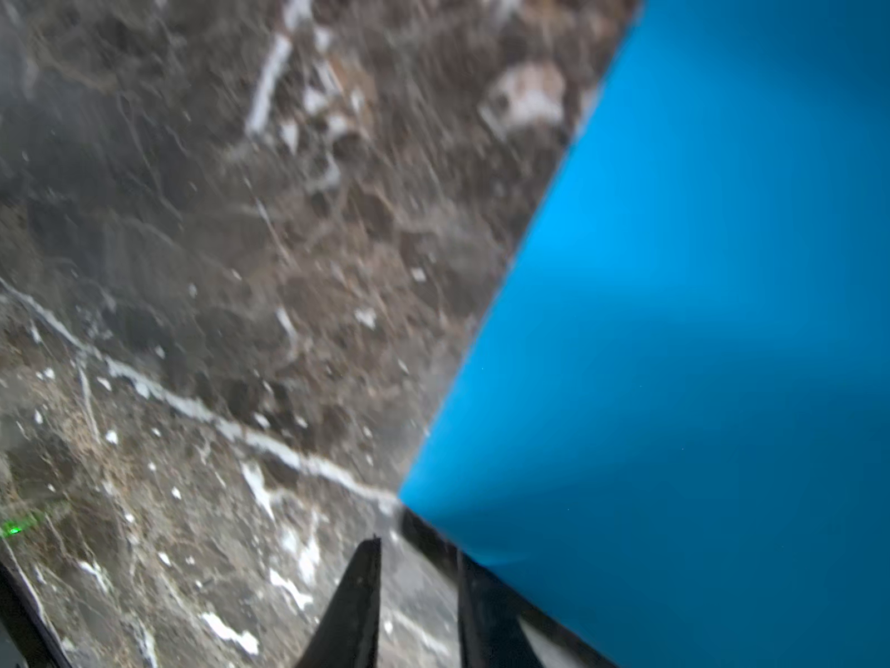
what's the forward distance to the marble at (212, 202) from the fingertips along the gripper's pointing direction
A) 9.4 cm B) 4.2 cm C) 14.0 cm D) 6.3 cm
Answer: D
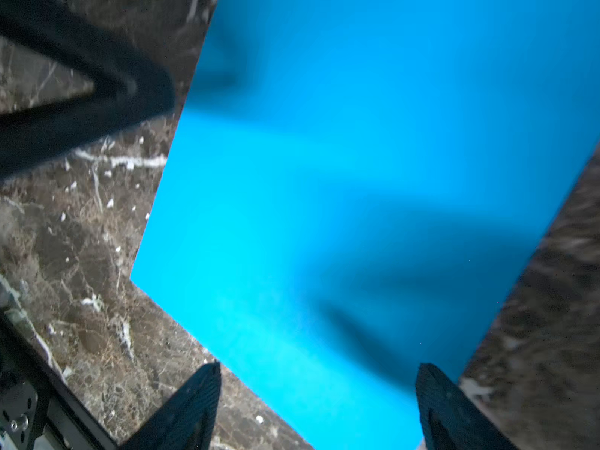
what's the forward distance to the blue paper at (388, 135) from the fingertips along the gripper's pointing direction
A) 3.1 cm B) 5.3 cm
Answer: B
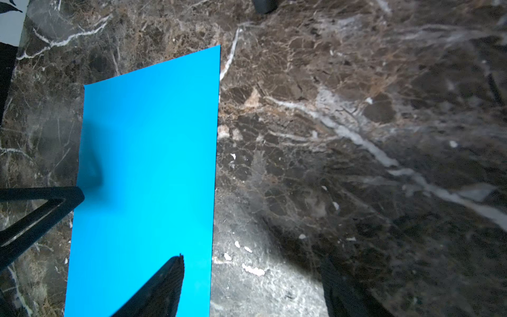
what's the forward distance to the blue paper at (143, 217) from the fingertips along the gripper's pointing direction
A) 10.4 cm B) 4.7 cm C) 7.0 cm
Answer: C
